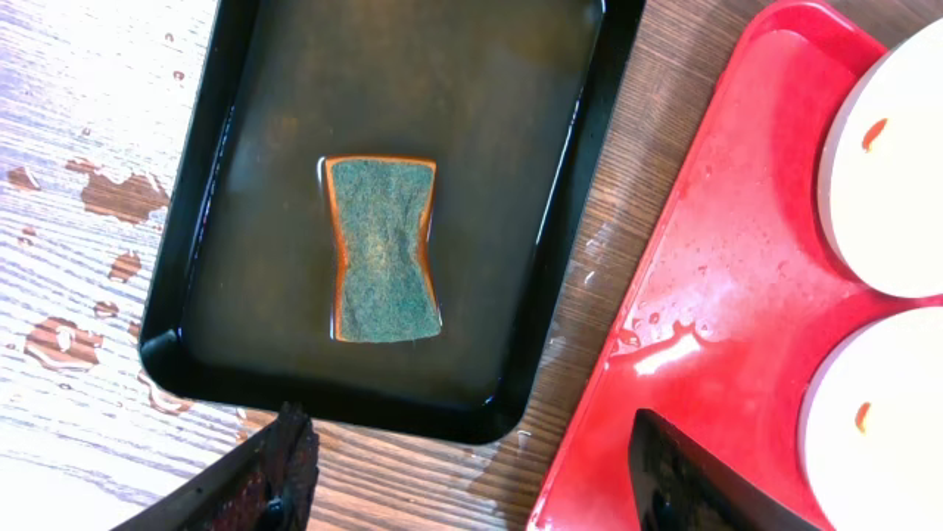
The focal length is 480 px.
narrower than 10 centimetres, the sponge seen at (x=380, y=186)?
Yes.
How long is the sponge seen at (x=380, y=186), measured along its longest visible side?
9.0 centimetres.
For the sponge seen at (x=380, y=186) and the red tray seen at (x=744, y=301), which is farther from the camera?
The red tray.
What's the distance to the black tray seen at (x=466, y=83) from the camera position?
26.0 centimetres.
